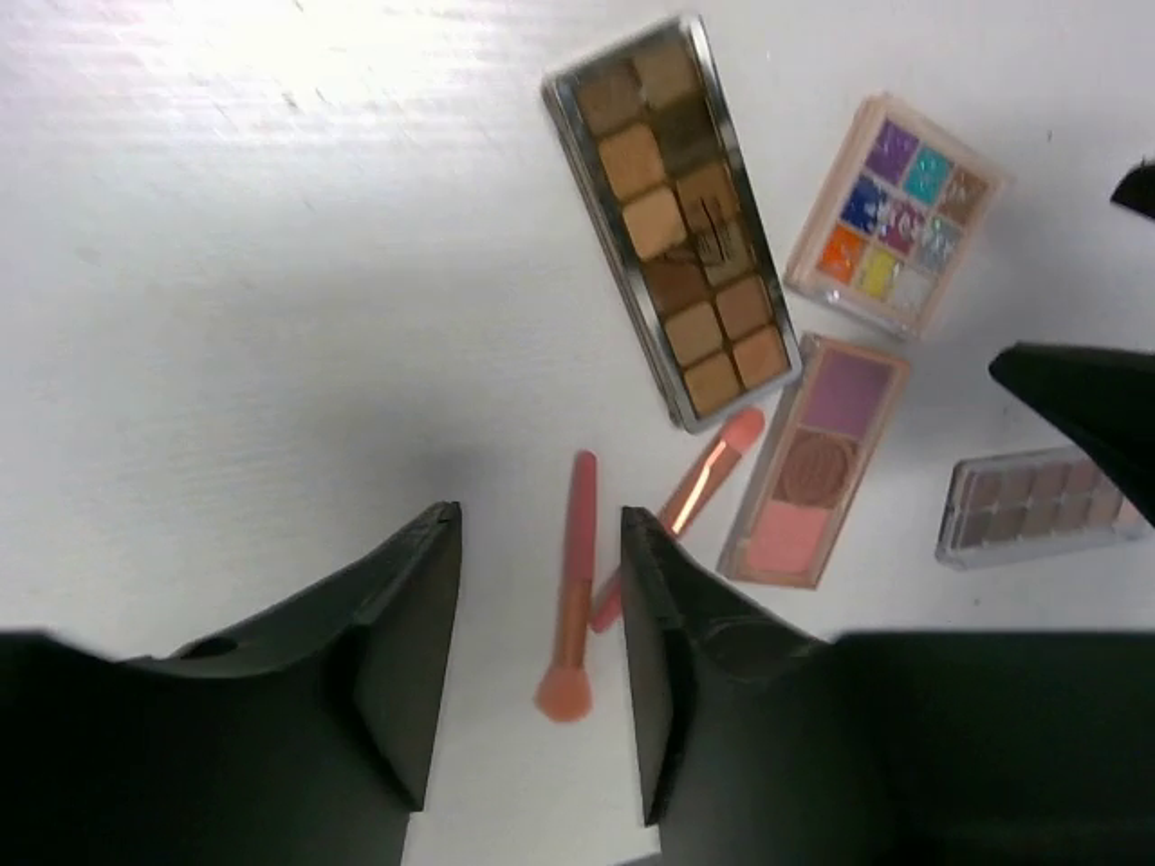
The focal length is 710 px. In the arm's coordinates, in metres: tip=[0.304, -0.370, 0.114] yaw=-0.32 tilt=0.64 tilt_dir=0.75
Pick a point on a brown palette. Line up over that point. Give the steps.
Brown palette: pixel (639, 112)
Going straight down, the gripper lands at: (450, 397)
Gap right in the picture ≈ 0.062 m
Gap up in the picture ≈ 0.089 m
Picture right, in the arm's axes = (cos(yaw), sin(yaw)) = (cos(-0.32), sin(-0.32)) = (0.949, -0.315)
Picture up, in the arm's axes = (-sin(yaw), cos(yaw)) = (0.315, 0.949)
Move = gap right × picture right + gap up × picture up = 0.062 × (0.949, -0.315) + 0.089 × (0.315, 0.949) = (0.087, 0.065) m
New position = tip + move = (0.304, -0.370) + (0.087, 0.065) = (0.391, -0.305) m
Distance to move = √(0.087² + 0.065²) = 0.109 m
Lined up before the move (within 0.02 m)? 0.109 ≥ 0.02, so no
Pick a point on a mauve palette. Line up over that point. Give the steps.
Mauve palette: pixel (827, 424)
Going straight down, the gripper lands at: (450, 397)
Gap right in the picture ≈ 0.149 m
Gap up in the picture ≈ -0.022 m
Picture right, in the arm's axes = (cos(yaw), sin(yaw)) = (cos(-0.32), sin(-0.32)) = (0.949, -0.315)
Picture up, in the arm's axes = (-sin(yaw), cos(yaw)) = (0.315, 0.949)
Move = gap right × picture right + gap up × picture up = 0.149 × (0.949, -0.315) + (-0.022) × (0.315, 0.949) = (0.134, -0.068) m
New position = tip + move = (0.304, -0.370) + (0.134, -0.068) = (0.438, -0.438) m
Distance to move = √(0.134² + (-0.068)²) = 0.150 m
Lined up before the move (within 0.02 m)? 0.150 ≥ 0.02, so no
